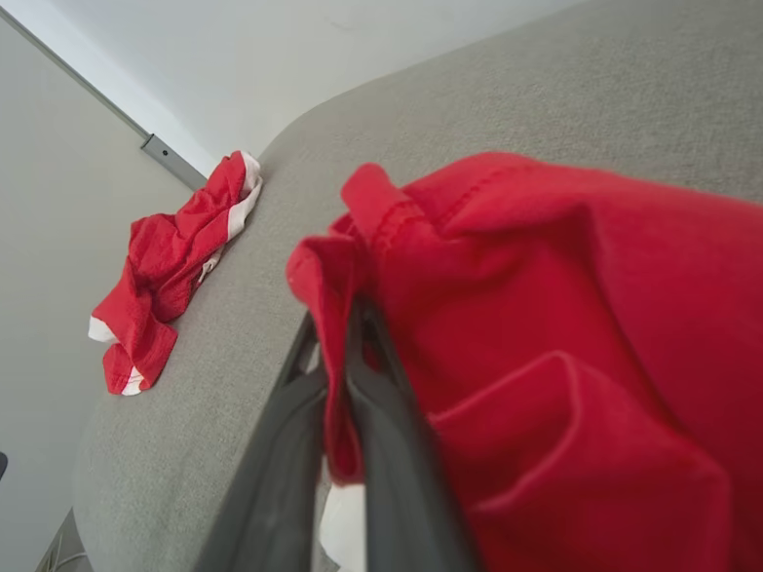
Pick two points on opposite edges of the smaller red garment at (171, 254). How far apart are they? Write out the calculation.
Real size ≈ 23.6 cm
Opposite edges: (104, 371), (227, 157)
Size in pixels = √((227 - 104)² + (371 - 157)²) = 247 px
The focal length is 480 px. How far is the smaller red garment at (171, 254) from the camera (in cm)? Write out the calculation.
Depth = focal length · real size / size in pixels = 480 · 23.6 / 247 = 45.9 cm
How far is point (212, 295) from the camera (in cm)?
39.0
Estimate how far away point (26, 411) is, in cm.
88.5
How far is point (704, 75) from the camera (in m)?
0.202
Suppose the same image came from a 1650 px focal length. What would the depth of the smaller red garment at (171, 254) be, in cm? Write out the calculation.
Depth = focal length · real size / size in pixels = 1650 · 23.6 / 247 = 157.7 cm
